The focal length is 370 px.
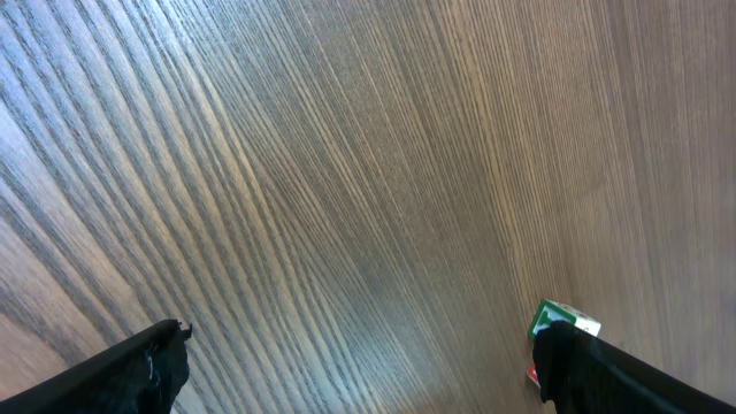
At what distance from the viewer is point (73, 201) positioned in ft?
0.485

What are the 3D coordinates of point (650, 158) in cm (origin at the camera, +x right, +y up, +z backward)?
(22.2, 3.9, -29.2)

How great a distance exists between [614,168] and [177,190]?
0.955ft

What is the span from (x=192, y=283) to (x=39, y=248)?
0.192ft

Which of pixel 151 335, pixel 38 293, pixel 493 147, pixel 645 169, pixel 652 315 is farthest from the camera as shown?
pixel 652 315

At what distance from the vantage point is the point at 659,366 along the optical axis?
0.376m

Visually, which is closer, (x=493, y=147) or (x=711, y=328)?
(x=493, y=147)

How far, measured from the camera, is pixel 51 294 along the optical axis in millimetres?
152

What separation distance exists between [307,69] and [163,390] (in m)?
0.138

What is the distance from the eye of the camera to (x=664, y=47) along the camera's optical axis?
26.9 cm

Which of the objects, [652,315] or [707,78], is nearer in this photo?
[707,78]

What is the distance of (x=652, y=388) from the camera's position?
0.062 m

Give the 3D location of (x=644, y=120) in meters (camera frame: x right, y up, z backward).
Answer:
(0.207, 0.066, -0.278)

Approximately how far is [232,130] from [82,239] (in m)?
0.076

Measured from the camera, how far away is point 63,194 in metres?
0.146

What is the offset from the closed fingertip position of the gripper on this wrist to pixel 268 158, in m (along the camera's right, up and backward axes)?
(-0.046, 0.057, -0.079)

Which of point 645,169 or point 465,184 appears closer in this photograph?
point 465,184

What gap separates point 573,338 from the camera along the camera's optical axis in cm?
8.4

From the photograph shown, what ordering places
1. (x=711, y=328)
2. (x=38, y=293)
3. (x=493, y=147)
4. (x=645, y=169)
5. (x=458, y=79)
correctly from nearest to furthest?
(x=38, y=293), (x=458, y=79), (x=493, y=147), (x=645, y=169), (x=711, y=328)

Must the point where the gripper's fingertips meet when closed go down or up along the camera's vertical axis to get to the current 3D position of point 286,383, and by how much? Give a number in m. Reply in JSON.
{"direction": "down", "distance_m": 0.064}

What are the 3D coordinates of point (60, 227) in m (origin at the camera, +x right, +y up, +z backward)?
(-0.124, -0.008, -0.148)

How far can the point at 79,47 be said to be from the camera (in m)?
0.138

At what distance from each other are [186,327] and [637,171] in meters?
0.328

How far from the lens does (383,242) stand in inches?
8.25

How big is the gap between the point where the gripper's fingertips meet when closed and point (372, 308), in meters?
0.124

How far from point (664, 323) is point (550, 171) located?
24.1 centimetres

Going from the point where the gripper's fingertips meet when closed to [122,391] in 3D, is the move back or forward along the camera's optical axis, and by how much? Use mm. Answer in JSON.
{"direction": "back", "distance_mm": 23}
